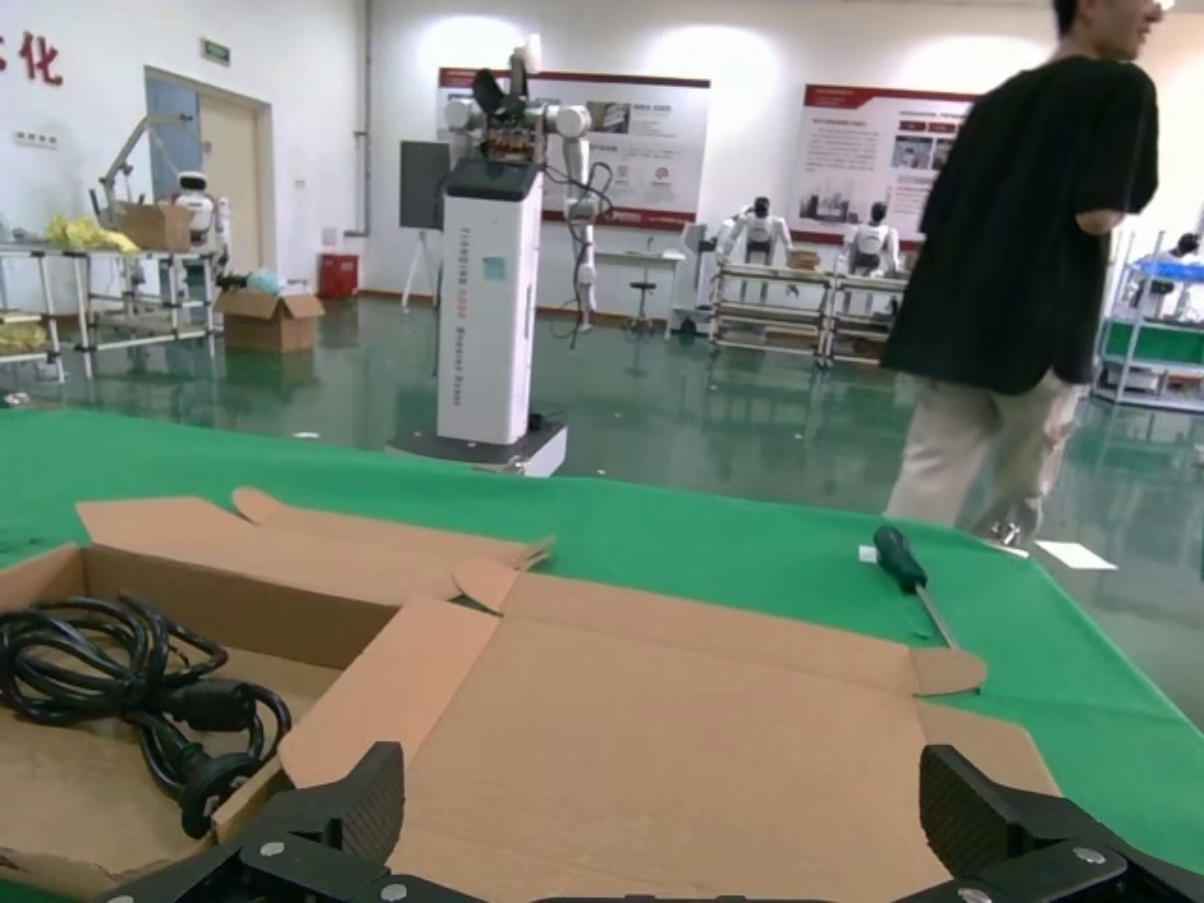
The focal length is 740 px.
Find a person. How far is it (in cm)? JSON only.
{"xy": [1016, 283], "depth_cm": 149.5}
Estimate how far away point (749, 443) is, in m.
3.963
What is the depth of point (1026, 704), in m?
0.490
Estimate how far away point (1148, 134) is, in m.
1.381
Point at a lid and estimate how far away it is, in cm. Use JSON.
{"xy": [697, 734], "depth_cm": 38.5}
